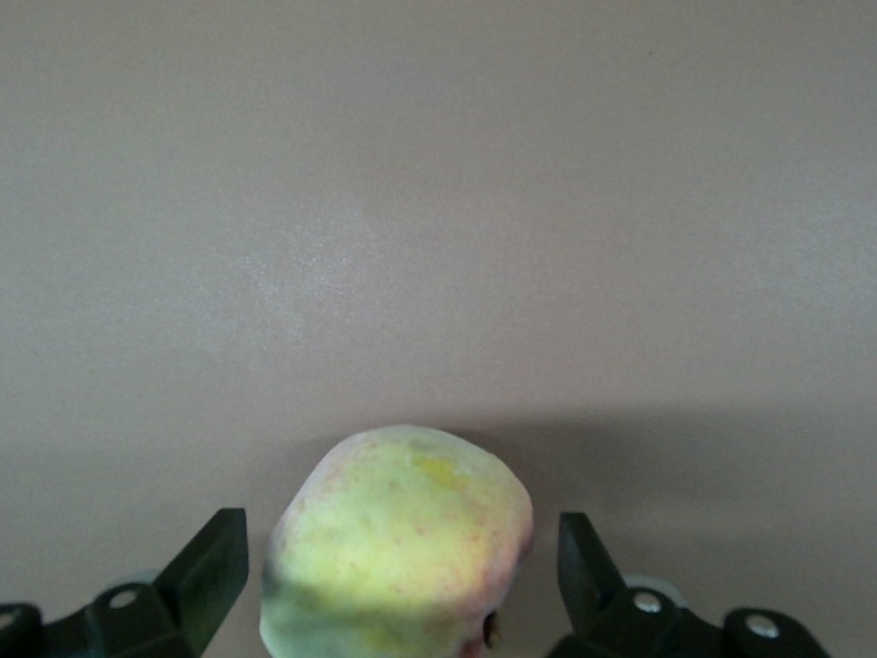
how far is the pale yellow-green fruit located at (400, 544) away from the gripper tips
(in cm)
~5.1 centimeters
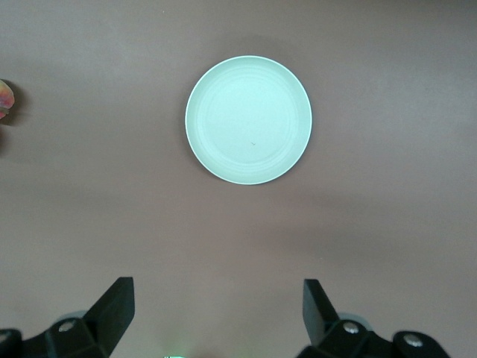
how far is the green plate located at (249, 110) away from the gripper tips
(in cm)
~41.1 centimeters
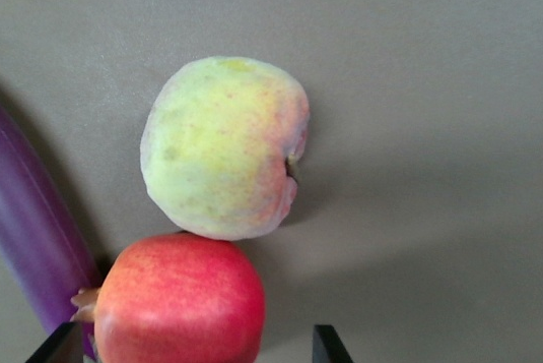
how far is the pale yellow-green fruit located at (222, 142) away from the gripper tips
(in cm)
~8.2 centimeters
